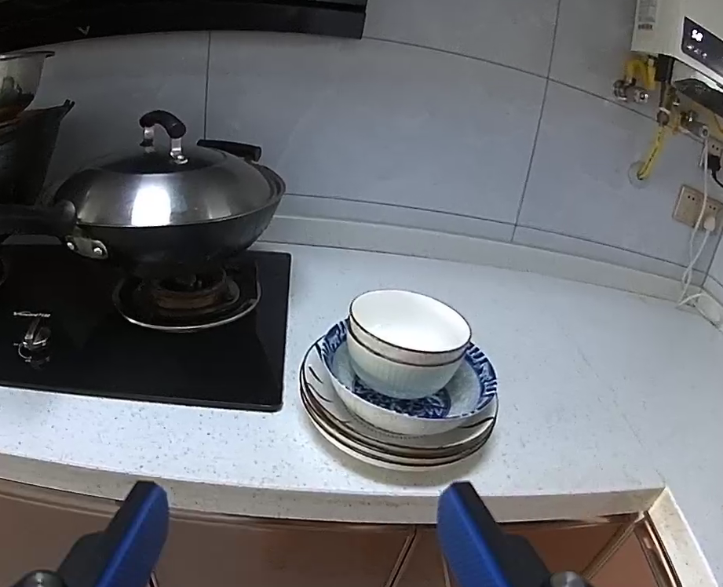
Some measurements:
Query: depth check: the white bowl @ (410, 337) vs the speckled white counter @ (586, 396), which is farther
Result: the speckled white counter
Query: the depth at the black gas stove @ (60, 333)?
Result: 508 mm
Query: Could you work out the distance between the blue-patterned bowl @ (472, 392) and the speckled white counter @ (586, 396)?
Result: 233 mm
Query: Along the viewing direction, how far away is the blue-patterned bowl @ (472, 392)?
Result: 446 mm
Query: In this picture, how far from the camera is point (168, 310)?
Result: 579 mm
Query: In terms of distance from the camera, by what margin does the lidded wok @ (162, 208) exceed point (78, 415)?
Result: 69 mm
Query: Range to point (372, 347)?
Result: 406 mm
